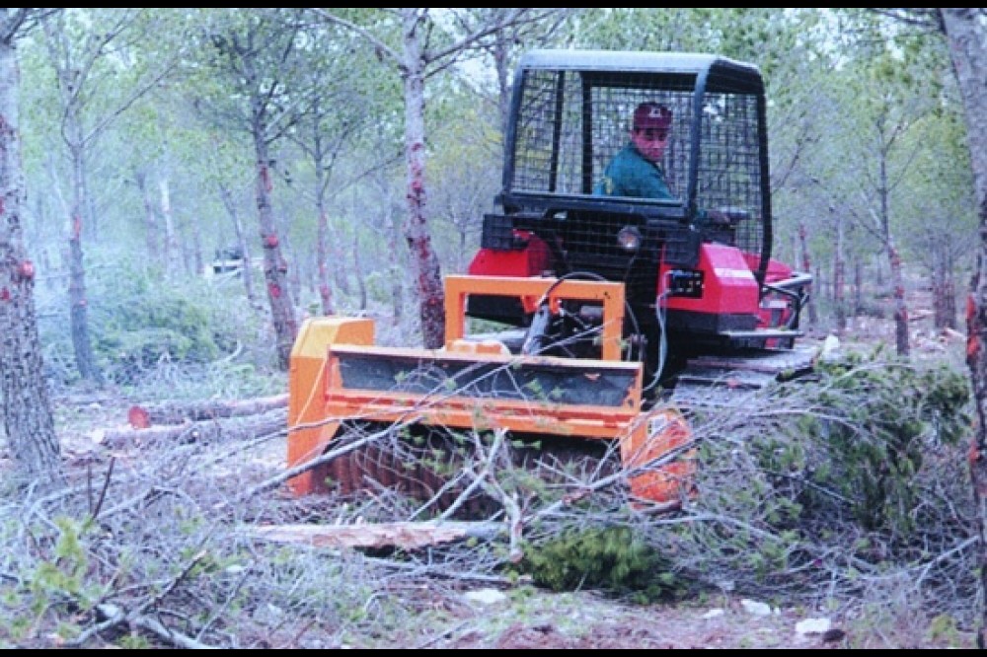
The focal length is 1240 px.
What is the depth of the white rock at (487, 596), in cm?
571.9
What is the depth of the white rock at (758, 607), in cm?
568.0
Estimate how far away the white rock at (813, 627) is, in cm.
523.4
